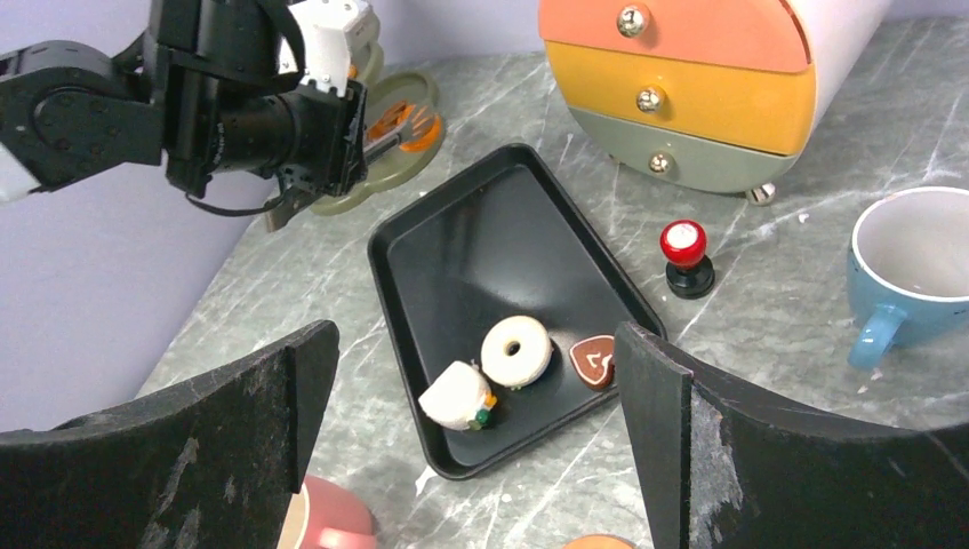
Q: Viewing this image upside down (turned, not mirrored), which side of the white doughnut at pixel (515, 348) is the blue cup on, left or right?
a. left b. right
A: a
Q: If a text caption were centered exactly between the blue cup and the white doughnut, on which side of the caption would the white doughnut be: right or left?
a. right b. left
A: b
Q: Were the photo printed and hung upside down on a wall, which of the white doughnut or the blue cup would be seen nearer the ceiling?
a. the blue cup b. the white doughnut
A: b
